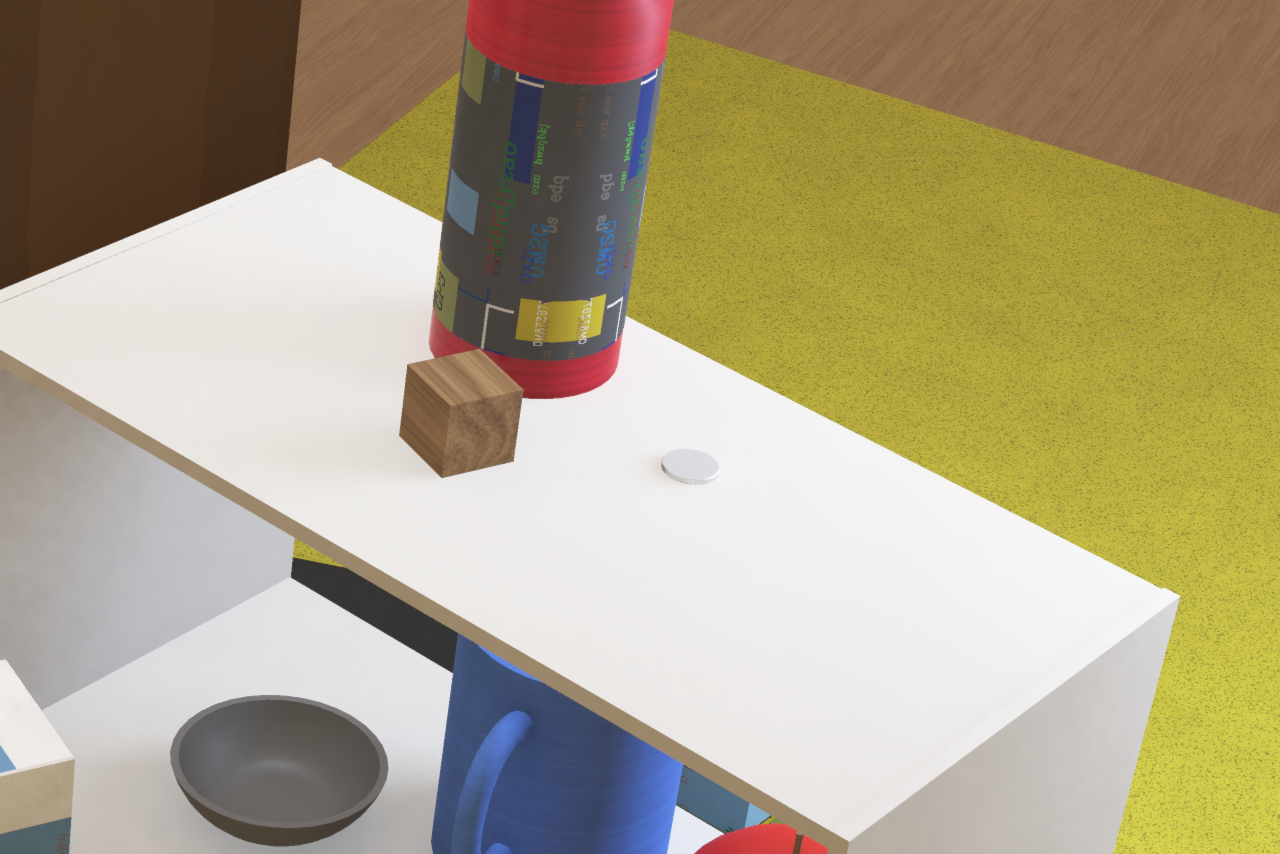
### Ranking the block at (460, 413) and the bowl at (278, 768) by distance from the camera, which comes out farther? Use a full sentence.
Of the block at (460, 413) and the bowl at (278, 768), the one sitting further away is the bowl.

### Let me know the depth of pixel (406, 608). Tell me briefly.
The distance from the camera to pixel (406, 608) is 1.57 metres.

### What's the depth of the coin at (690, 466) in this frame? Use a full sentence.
In camera coordinates, the coin at (690, 466) has a depth of 1.12 metres.

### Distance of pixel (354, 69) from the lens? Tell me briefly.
The distance between the lens and pixel (354, 69) is 3.78 metres.

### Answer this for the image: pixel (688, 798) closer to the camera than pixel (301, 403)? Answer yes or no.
No.

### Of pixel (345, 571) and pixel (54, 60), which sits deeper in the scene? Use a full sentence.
Depth comparison of pixel (345, 571) and pixel (54, 60): the farther is pixel (54, 60).

